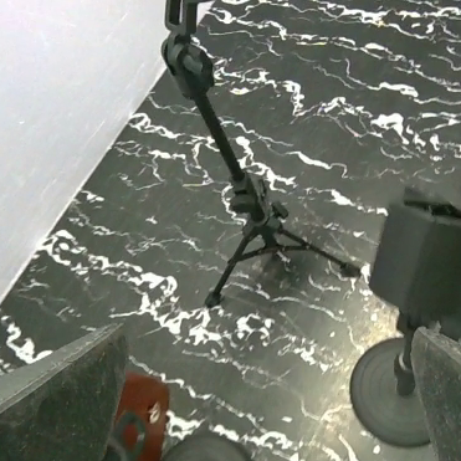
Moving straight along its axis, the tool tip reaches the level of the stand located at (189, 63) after 219mm.
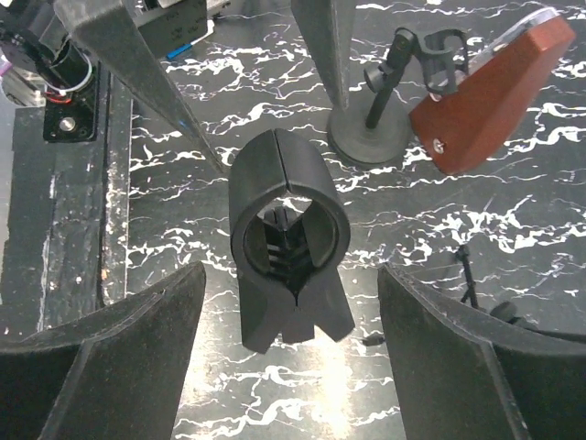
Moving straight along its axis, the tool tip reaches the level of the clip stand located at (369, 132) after 325mm.
